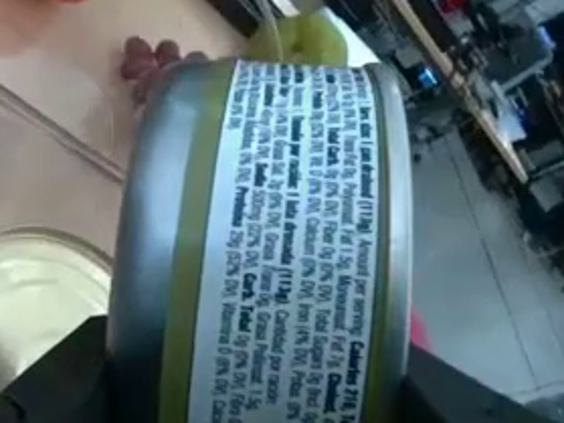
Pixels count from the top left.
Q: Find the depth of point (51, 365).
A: The camera sees point (51, 365) at a depth of 8.0 cm.
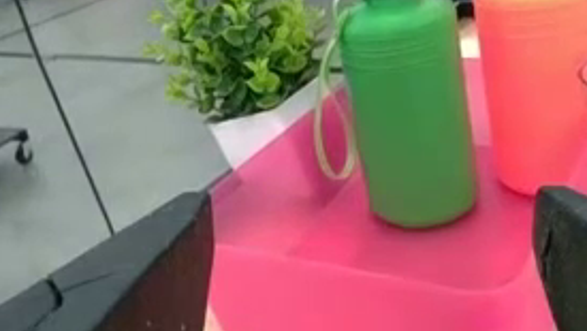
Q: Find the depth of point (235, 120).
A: The camera sees point (235, 120) at a depth of 46.0 cm.
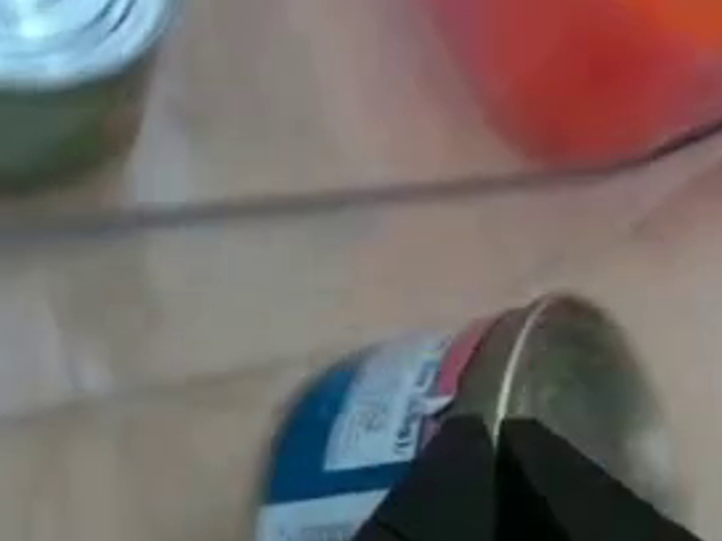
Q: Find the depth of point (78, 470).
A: The camera sees point (78, 470) at a depth of 16.9 cm.
